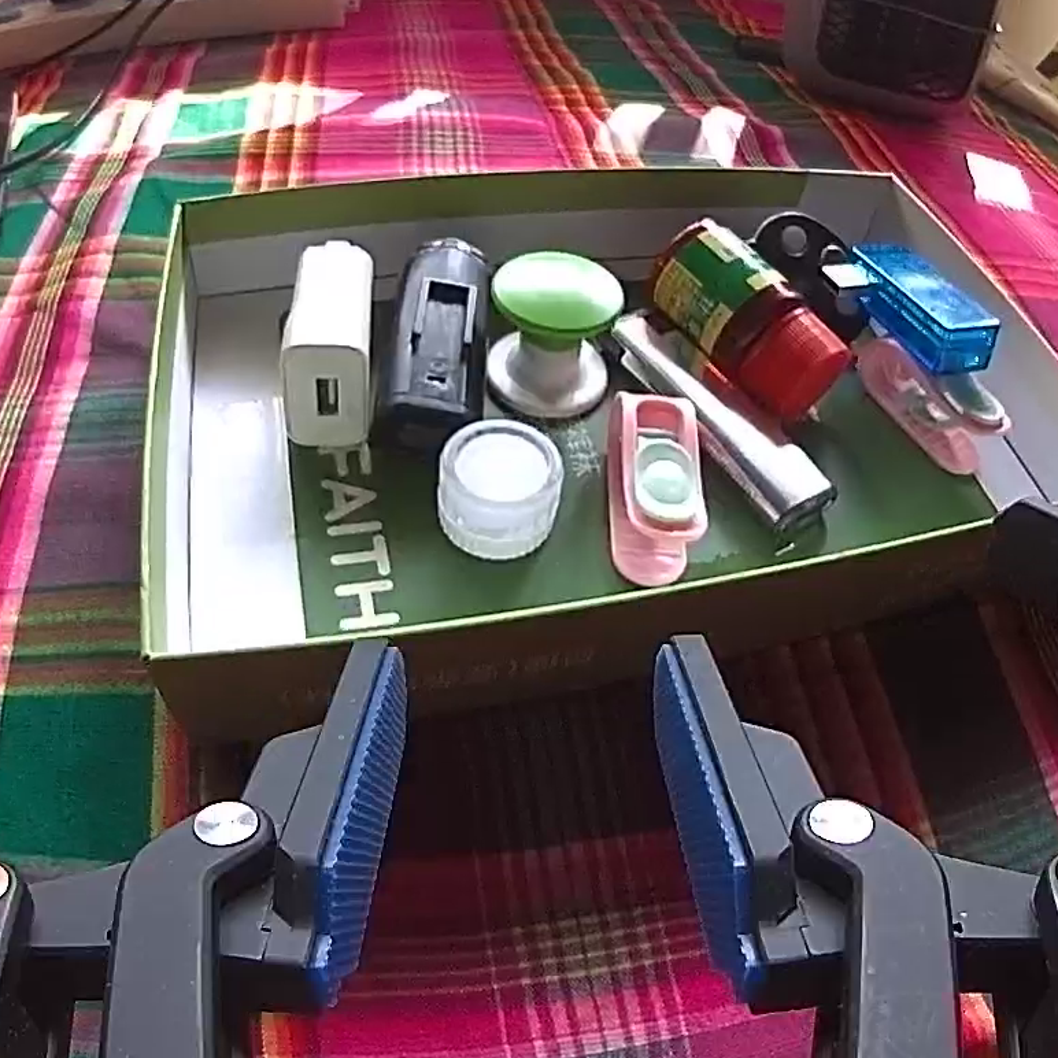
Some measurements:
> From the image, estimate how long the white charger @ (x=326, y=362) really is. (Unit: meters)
That's around 0.053 m.
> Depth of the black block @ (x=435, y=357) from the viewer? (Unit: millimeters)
Estimated at 205 mm.
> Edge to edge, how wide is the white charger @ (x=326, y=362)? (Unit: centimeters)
I'd estimate 2.0 cm.
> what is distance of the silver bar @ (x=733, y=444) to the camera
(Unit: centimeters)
It's roughly 21.0 cm from the lens.
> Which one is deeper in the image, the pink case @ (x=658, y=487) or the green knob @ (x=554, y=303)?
Farther: the green knob
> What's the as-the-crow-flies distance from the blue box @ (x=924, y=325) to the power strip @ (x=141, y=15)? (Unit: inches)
Roughly 16.0 in.
